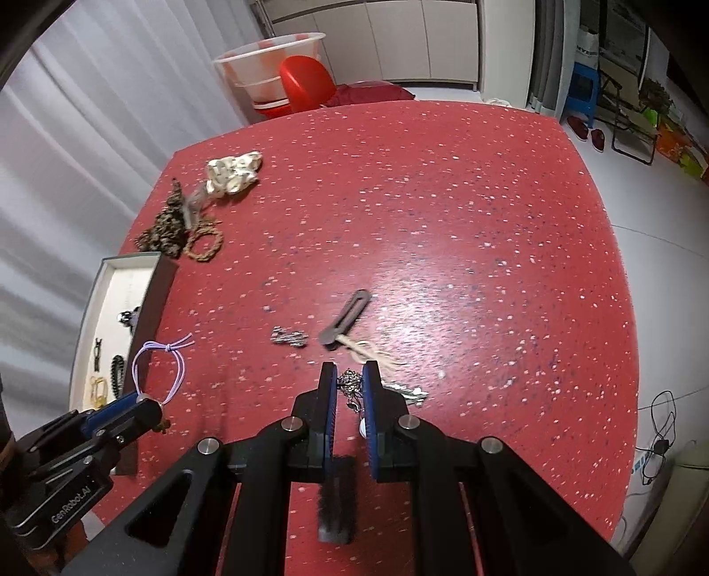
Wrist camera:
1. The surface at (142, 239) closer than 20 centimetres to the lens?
nope
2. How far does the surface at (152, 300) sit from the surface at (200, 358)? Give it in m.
0.104 metres
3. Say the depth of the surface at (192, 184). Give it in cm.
Estimated at 37.9 centimetres.
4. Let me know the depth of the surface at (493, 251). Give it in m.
Its depth is about 0.218 metres.
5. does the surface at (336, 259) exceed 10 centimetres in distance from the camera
yep
